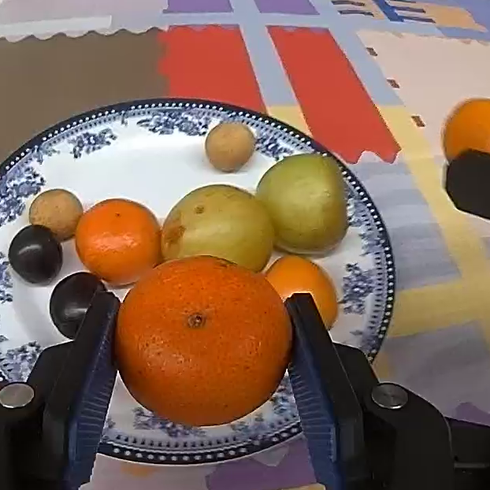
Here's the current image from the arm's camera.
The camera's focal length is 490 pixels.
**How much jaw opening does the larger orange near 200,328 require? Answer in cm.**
3.8

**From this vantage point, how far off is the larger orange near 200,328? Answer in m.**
0.094

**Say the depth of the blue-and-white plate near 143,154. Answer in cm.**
28.5

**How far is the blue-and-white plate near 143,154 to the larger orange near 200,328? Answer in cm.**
19.9

